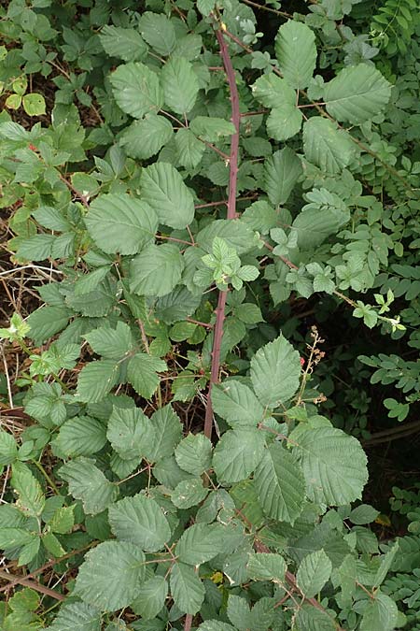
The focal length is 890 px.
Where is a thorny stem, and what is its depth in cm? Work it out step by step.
Position in the image: (230, 216)
Edges: (210, 437), (221, 31)
Apparent size = √((221 - 210)² + (437 - 31)²) = 406 px
True size ≈ 44.4 cm
Distance = focal length × true size / apparent size = 890 × 44.4 / 406 = 97.3 cm
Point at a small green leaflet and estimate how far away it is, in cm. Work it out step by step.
Position in the image: (280, 484)
Edges: (273, 443), (288, 523)
Apparent size = √((288 - 273)² + (523 - 443)²) = 81 px
True size ≈ 7.8 cm
Distance = focal length × true size / apparent size = 890 × 7.8 / 81 = 85.7 cm
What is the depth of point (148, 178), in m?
0.91
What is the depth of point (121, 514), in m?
0.86
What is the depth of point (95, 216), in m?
0.88
